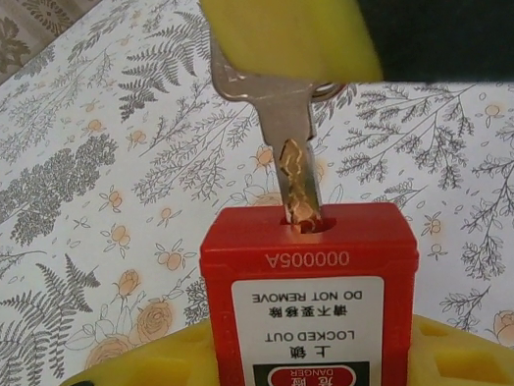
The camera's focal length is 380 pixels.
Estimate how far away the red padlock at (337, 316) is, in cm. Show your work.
Actual size ~ 3.6 cm
Endpoints: (211, 316), (411, 316)
Apparent size = 411 - 211 = 200 px
Depth = focal length * actual size / apparent size = 380 * 3.6 / 200 = 6.8 cm
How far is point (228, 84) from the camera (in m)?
0.064
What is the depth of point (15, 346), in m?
0.283
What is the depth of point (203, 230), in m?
0.284
